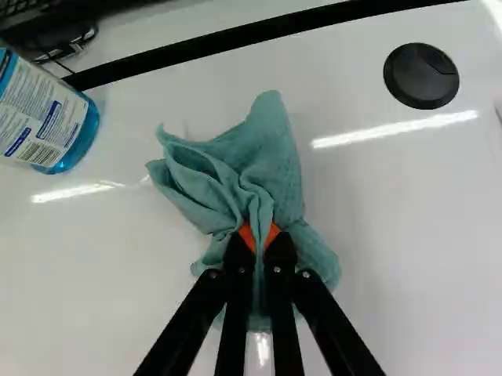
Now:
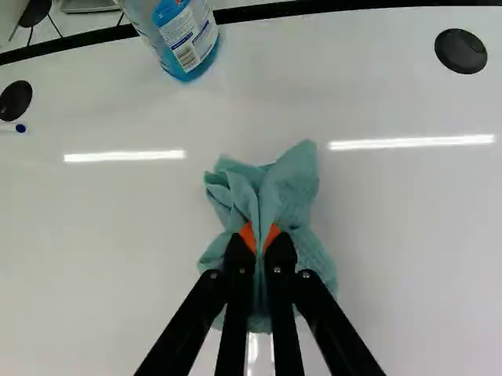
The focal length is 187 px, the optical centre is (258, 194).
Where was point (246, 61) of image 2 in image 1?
[136, 132]
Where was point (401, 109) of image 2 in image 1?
[343, 176]
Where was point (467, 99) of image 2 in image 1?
[434, 146]
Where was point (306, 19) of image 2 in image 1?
[207, 64]
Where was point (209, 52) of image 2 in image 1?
[77, 133]
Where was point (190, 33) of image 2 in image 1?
[27, 129]
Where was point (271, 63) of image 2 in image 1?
[168, 132]
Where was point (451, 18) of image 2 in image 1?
[403, 28]
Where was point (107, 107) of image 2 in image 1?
out of view
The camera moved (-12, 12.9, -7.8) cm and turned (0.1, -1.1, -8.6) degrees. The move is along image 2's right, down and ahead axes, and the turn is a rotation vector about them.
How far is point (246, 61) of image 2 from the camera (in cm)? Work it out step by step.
In image 1: (136, 132)
Lens distortion: small
Corrected for the turn = (136, 132) rotated by (-0.1, 1.1, 8.6) degrees = (152, 116)
Disparity in x = 152 - 246 = -94 px
Pixels from centre = 152 - 258 = -106 px
Depth = (focal length * move right - pixels from centre * move ahead) / disparity = (187 * (-12) - (-106) * (-7.8)) / (-94) = (-2244 - 826.8) / (-94) = -3070.8 / (-94) = 32.7 cm
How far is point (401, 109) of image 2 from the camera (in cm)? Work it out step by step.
In image 1: (343, 176)
Lens distortion: small
Corrected for the turn = (343, 176) rotated by (-0.1, 1.1, 8.6) degrees = (349, 189)
Disparity in y = 189 - 109 = 80 px
Pixels from centre = 189 - 194 = -5 px
Depth = (focal length * move down - pixels from centre * move ahead) / disparity = (187 * 12.9 - (-5) * (-7.8)) / 80 = (2412.3 - 39) / 80 = 2373.3 / 80 = 29.7 cm
